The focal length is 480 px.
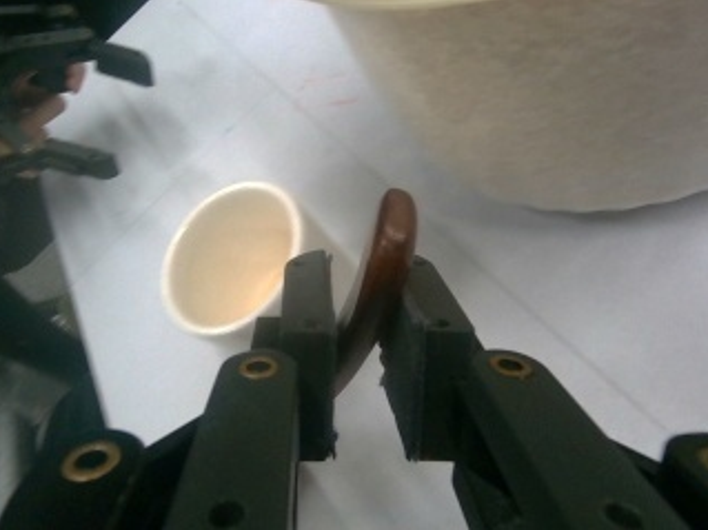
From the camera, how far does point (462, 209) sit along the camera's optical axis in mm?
222

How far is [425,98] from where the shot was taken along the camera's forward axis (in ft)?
0.479

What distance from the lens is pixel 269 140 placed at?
0.984 ft

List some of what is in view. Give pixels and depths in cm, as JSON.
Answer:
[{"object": "cup", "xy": [231, 258], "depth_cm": 20.9}, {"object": "handle", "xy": [391, 247], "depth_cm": 8.7}]

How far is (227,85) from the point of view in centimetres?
34.2

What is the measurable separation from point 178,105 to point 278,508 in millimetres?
367

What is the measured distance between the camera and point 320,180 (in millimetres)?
268

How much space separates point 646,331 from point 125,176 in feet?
1.104

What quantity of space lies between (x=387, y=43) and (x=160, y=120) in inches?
11.15

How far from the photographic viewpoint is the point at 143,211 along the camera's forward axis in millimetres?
325

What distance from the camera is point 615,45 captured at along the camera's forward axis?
0.352ft

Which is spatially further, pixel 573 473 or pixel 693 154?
pixel 693 154

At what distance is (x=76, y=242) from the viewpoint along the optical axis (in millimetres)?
341

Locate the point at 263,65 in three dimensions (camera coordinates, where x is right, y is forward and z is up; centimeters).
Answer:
(-6.4, 33.4, 14.1)

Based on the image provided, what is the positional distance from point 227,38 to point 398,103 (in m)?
0.261

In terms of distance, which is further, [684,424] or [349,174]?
[349,174]

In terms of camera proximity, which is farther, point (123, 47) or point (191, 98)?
point (191, 98)

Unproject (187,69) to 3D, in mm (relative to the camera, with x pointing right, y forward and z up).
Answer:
(-132, 371, 155)
